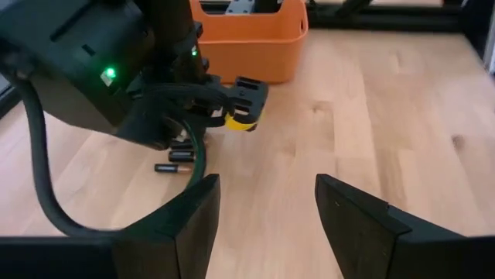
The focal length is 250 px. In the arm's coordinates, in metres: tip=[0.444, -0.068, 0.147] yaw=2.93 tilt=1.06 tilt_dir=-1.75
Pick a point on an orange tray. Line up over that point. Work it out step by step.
Orange tray: pixel (250, 43)
Going straight down, the gripper lands at: (269, 275)
Gap right in the image ~ -0.013 m
Gap up in the image ~ 0.261 m
Image right, in the arm's axes = (cos(yaw), sin(yaw)) = (cos(2.93), sin(2.93)) = (-0.978, 0.210)
Image up, in the arm's axes = (-sin(yaw), cos(yaw)) = (-0.210, -0.978)
Move = gap right * image right + gap up * image up = -0.013 * (-0.978, 0.210) + 0.261 * (-0.210, -0.978) = (-0.042, -0.258) m
New position = tip + move = (0.444, -0.068) + (-0.042, -0.258) = (0.402, -0.326) m
Distance to move = sqrt((-0.042)**2 + (-0.258)**2) = 0.261 m
Lined up before moving (within 0.02 m)? 0.261 >= 0.02, so no
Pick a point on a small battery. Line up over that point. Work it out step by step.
Small battery: pixel (182, 156)
Going straight down, the gripper lands at: (269, 275)
Gap right in the image ~ -0.100 m
Gap up in the image ~ 0.130 m
Image right, in the arm's axes = (cos(yaw), sin(yaw)) = (cos(2.93), sin(2.93)) = (-0.978, 0.210)
Image up, in the arm's axes = (-sin(yaw), cos(yaw)) = (-0.210, -0.978)
Move = gap right * image right + gap up * image up = -0.100 * (-0.978, 0.210) + 0.130 * (-0.210, -0.978) = (0.070, -0.148) m
New position = tip + move = (0.444, -0.068) + (0.070, -0.148) = (0.514, -0.216) m
Distance to move = sqrt(0.070**2 + (-0.148)**2) = 0.164 m
Lined up before moving (within 0.02 m)? 0.164 >= 0.02, so no
